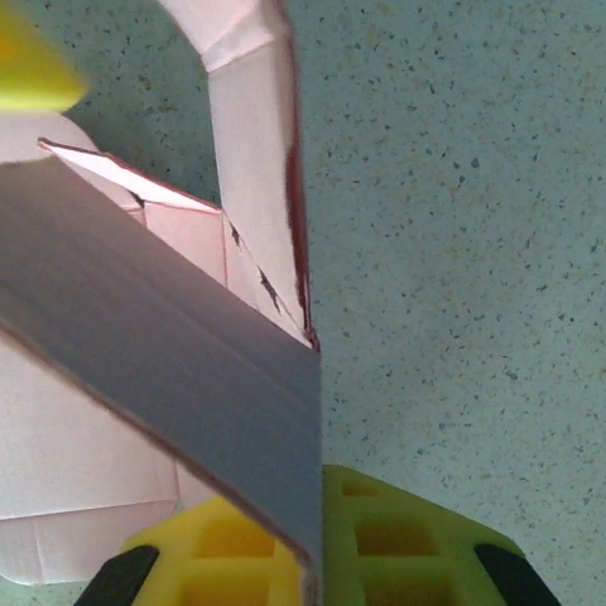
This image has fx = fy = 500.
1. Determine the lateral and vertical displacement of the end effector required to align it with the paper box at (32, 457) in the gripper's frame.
left 12.3 cm, then down 8.2 cm
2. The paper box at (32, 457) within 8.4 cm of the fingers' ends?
no
